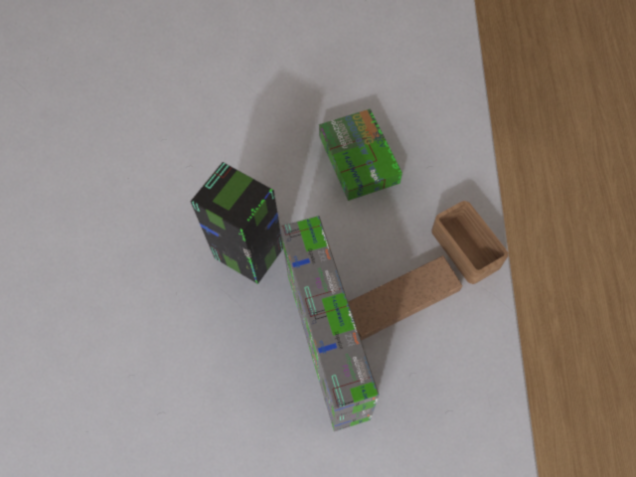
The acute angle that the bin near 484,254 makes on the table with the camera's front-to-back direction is 28 degrees.
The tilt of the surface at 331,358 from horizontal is 0 degrees.
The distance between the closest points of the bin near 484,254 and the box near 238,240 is 13.9cm.
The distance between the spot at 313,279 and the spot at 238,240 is 7.4cm.
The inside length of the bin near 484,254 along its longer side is 6.0cm.
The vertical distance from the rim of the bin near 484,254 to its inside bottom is 2.1cm.
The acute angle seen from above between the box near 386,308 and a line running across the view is 26 degrees.
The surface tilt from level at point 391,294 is 0 degrees.
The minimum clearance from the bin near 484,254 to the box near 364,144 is 5.5cm.
